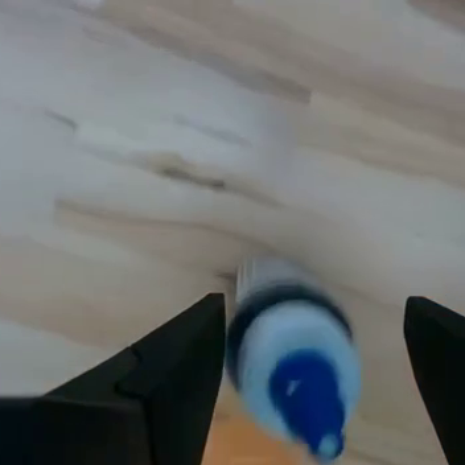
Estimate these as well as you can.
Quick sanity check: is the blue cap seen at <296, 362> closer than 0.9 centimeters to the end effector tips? no
